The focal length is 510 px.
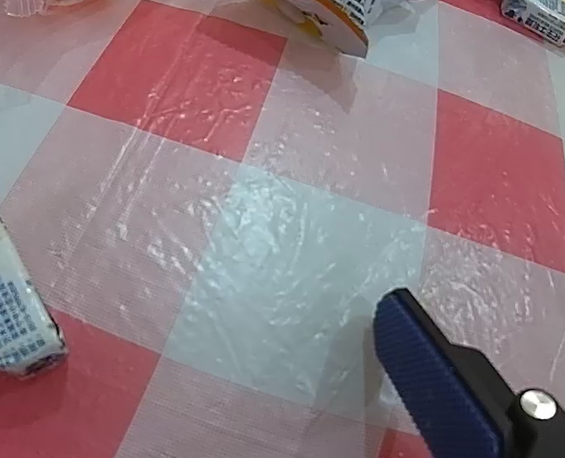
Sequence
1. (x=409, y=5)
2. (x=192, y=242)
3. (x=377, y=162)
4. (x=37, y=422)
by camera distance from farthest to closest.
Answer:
(x=409, y=5) > (x=377, y=162) > (x=192, y=242) > (x=37, y=422)

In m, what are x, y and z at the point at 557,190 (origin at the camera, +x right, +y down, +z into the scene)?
(0.097, -0.009, 0.160)

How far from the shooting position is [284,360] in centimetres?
11.8

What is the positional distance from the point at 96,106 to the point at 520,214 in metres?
0.14

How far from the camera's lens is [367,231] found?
13.9 cm

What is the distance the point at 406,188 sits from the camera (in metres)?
0.15

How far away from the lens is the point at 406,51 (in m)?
0.18

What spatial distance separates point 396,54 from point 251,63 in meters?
0.06

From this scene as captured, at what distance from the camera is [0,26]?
151 mm

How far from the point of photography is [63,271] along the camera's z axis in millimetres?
117

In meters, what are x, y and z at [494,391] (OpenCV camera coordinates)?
(0.040, 0.030, 0.085)

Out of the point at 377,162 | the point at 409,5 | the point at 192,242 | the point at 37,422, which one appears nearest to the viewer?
the point at 37,422

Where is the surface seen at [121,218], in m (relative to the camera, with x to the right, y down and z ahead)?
(-0.041, -0.002, 0.127)

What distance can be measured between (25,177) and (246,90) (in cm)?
7.2

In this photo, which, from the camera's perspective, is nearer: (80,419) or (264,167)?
(80,419)

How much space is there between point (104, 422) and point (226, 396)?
0.03m

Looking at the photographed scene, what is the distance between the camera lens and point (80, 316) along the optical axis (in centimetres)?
11.3

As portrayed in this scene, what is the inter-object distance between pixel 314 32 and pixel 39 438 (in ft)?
0.49

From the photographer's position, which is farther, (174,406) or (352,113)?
(352,113)

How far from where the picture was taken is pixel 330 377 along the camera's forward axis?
11.9cm

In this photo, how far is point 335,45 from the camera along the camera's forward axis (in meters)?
0.17

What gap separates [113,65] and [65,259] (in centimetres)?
6.9
